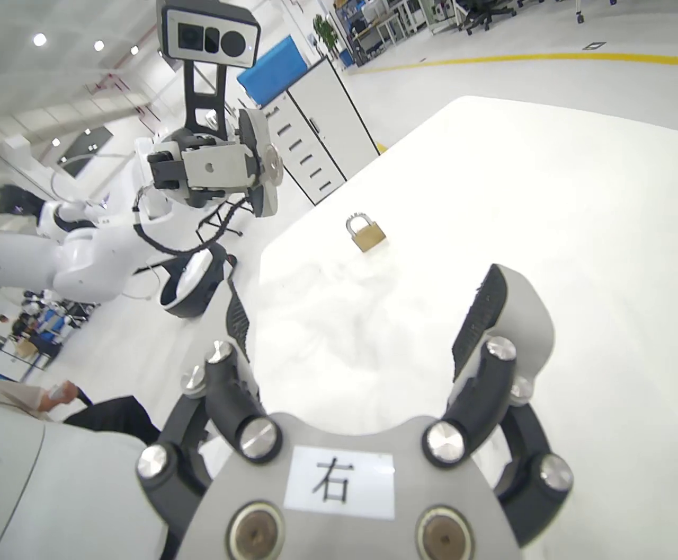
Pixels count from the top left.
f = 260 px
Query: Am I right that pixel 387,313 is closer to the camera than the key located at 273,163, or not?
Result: no
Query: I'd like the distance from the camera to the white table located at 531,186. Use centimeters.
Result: Depth: 28.7 cm.
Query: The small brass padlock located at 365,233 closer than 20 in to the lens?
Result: yes
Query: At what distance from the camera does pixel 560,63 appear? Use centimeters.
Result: Roughly 163.7 cm.
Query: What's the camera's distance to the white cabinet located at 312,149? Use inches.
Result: 82.3 in from the camera.
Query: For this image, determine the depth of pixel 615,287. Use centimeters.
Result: Roughly 18.3 cm.
